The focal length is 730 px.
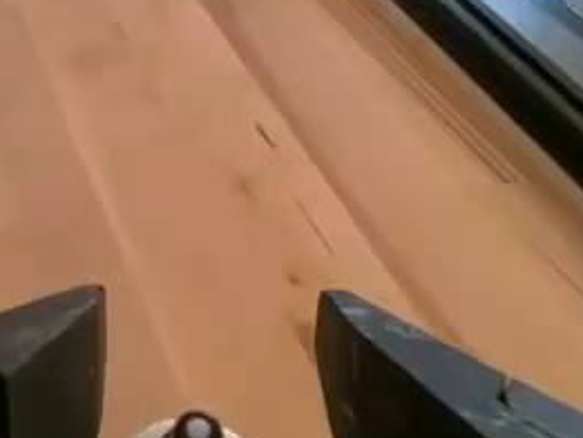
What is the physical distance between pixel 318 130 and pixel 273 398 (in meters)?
0.13

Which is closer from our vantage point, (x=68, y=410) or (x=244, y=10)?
(x=68, y=410)

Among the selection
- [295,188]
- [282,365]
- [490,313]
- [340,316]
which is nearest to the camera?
[340,316]

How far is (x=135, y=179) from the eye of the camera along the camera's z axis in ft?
0.92

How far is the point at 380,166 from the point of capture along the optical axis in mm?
306

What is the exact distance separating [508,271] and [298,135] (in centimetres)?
9.7

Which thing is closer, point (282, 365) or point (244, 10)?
point (282, 365)

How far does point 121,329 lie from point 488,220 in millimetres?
147

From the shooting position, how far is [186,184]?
28.3 cm

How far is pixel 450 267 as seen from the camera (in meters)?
0.28

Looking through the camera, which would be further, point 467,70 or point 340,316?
point 467,70

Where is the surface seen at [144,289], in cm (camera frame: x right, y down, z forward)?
(-5.2, 2.5, 24.8)

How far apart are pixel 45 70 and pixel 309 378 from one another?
7.15 inches

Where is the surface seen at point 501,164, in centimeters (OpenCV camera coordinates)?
(8.4, -2.3, 31.8)

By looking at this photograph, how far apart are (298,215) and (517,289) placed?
8.1cm

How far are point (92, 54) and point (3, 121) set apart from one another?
0.06 meters

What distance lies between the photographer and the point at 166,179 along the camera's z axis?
0.28 meters

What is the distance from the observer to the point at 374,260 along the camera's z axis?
0.27 meters

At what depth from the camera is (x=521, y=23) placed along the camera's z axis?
2.05 meters

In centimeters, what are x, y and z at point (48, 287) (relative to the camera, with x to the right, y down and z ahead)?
(-8.4, 2.4, 24.2)

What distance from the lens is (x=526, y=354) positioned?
0.850 ft

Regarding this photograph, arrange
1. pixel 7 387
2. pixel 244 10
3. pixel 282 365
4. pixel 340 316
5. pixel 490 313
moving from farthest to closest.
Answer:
pixel 244 10, pixel 490 313, pixel 282 365, pixel 340 316, pixel 7 387

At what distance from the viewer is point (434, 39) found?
368 mm
